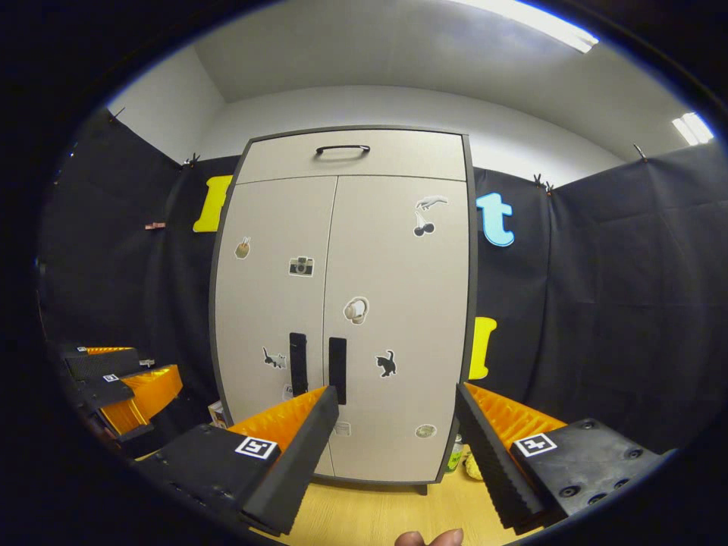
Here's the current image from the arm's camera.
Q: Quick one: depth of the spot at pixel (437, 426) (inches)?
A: 16.1 in
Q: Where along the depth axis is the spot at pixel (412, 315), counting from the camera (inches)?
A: 17.4 in
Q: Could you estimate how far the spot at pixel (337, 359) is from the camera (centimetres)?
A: 44.8 cm
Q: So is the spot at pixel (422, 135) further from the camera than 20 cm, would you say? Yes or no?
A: yes
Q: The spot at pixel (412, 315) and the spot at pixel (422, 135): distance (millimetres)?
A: 461 mm
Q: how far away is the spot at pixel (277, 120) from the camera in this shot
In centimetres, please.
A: 129.2 cm
